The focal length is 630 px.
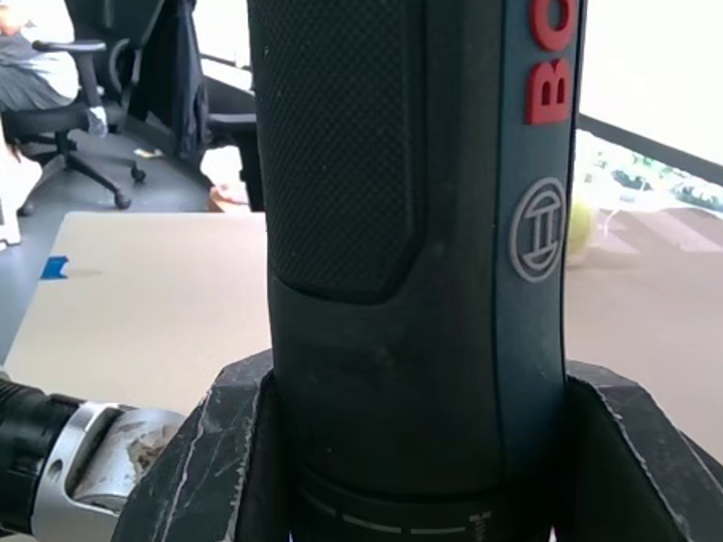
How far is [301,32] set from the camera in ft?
0.20

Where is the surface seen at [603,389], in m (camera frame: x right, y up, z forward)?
(0.030, -0.014, 0.075)

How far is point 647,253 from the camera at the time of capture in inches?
27.21

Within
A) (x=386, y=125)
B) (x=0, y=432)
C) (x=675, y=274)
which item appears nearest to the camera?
(x=386, y=125)

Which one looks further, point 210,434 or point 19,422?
point 19,422

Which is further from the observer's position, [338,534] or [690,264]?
[690,264]

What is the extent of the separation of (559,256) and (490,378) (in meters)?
0.02

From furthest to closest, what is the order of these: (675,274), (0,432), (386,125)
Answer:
1. (675,274)
2. (0,432)
3. (386,125)

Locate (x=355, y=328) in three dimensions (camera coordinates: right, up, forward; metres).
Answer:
(0.000, -0.006, 0.067)

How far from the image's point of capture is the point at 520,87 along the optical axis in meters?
0.06

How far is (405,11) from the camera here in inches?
2.27

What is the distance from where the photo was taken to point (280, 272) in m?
0.07

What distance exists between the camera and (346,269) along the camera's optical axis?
6.6 centimetres

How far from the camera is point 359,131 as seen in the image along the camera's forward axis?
0.204ft

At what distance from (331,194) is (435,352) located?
0.065 ft

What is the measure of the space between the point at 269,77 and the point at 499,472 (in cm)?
5.1

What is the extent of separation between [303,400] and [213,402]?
1.1 cm

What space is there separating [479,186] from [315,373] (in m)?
0.03

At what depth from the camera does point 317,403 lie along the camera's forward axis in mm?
73

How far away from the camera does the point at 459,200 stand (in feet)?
0.20

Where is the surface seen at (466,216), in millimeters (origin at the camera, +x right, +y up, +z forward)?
(11, 5, 62)

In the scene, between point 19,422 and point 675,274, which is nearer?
point 19,422
